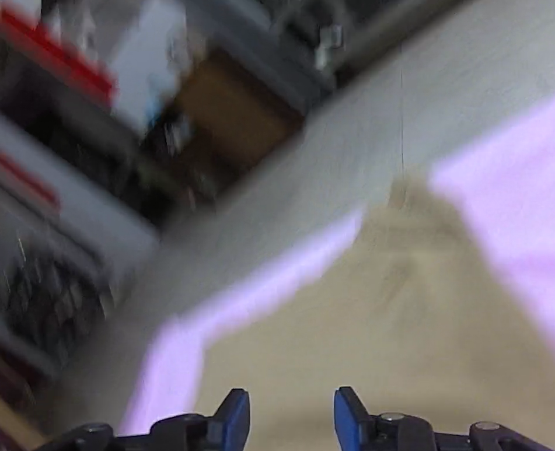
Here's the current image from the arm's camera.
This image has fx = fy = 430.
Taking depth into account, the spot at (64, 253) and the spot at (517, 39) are 3.45 m apart.
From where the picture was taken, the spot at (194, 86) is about 1.93 m away.
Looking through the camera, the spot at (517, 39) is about 1.04 m away.
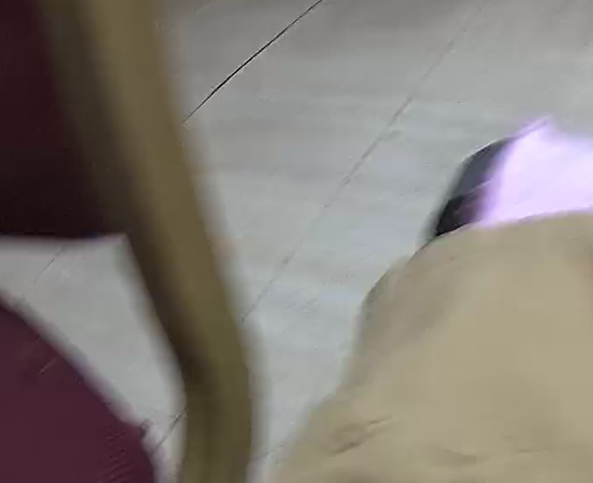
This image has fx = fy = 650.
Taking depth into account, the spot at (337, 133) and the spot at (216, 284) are 0.93 m apart.
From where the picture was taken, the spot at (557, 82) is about 1.07 m away.
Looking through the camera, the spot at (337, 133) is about 1.11 m away.
